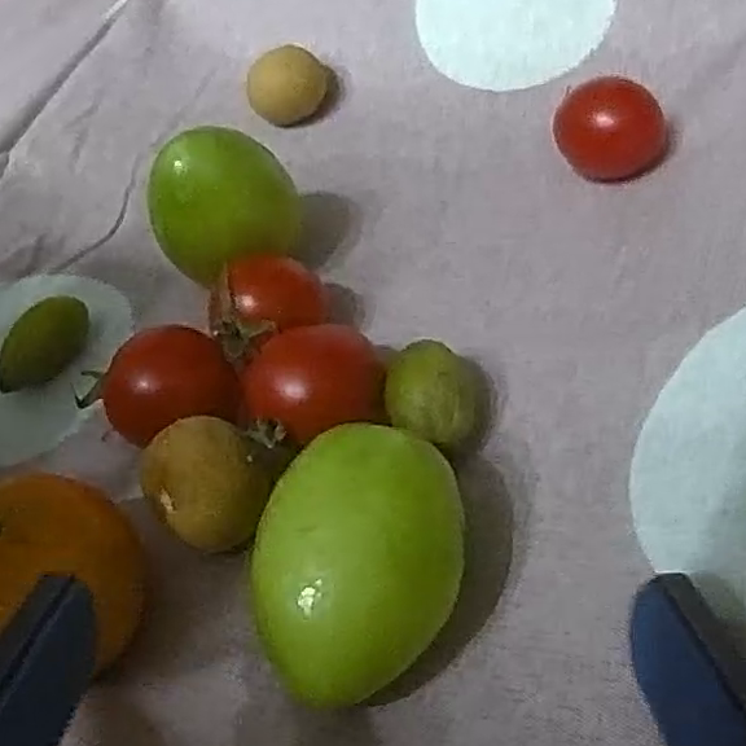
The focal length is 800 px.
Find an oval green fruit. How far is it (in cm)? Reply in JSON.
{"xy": [356, 547], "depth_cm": 12.3}
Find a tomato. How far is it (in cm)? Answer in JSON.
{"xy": [609, 126], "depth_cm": 19.0}
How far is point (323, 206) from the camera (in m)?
0.229
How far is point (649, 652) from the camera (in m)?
0.100
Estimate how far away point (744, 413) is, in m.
0.130
